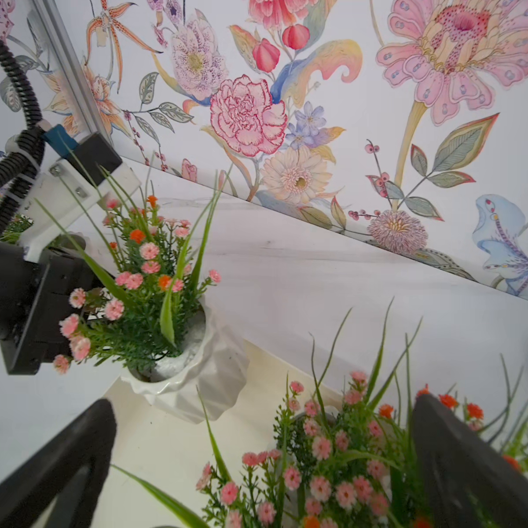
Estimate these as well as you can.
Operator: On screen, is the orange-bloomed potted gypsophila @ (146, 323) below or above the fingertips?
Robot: above
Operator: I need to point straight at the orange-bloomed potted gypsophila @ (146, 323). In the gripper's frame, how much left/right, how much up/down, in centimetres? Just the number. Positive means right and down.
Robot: -7, 3
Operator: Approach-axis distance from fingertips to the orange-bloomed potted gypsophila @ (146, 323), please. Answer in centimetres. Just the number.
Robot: 8
